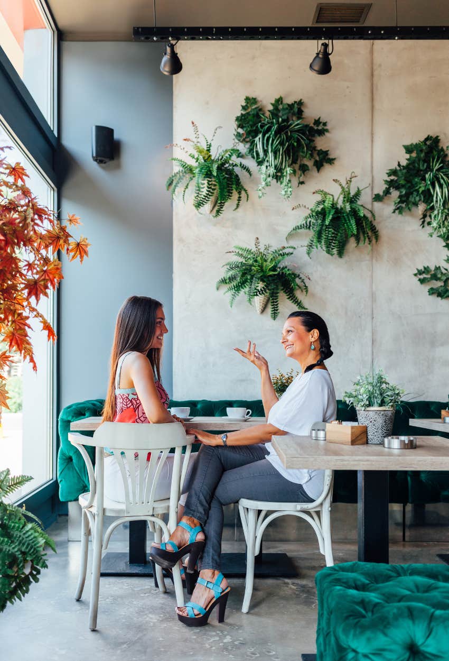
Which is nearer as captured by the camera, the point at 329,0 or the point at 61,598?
the point at 61,598

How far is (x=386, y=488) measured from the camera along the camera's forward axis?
6.48ft

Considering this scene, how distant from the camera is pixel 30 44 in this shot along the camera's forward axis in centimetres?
390

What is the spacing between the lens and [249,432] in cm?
258

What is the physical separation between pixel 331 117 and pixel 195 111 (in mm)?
1027

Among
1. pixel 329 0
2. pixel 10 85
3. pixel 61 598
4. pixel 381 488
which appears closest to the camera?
pixel 381 488

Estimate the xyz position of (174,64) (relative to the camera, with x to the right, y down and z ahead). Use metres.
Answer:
(-0.33, -1.74, 3.85)

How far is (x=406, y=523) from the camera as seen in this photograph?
367 centimetres

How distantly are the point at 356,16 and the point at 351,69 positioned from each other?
0.36 metres

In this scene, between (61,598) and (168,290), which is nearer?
(61,598)

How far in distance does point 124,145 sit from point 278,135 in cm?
118

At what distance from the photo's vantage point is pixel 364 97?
4406 millimetres

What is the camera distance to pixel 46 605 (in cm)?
261

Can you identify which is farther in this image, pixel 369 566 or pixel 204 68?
pixel 204 68

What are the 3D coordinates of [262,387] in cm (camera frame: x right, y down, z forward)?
(20, 31, 313)

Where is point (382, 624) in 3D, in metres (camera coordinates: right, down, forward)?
(0.34, 0.63, 1.26)

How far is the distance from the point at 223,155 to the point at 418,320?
189 centimetres

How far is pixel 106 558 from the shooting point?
3211 mm

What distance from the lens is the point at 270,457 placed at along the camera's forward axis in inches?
102

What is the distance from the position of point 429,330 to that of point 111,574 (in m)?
2.80

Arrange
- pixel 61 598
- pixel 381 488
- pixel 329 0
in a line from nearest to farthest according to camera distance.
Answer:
pixel 381 488, pixel 61 598, pixel 329 0

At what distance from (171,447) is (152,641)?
0.73 m

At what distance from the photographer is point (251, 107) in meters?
4.36
